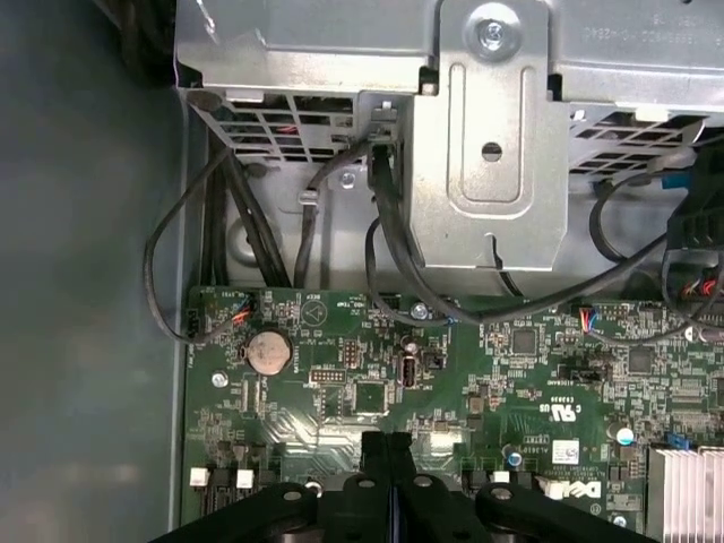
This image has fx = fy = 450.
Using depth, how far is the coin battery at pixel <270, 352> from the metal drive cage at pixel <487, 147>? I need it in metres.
0.131 m.

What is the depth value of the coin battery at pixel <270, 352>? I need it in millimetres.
208 mm.

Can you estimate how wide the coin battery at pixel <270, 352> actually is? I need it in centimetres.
2.2 cm.

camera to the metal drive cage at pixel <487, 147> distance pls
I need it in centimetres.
13.8 cm.

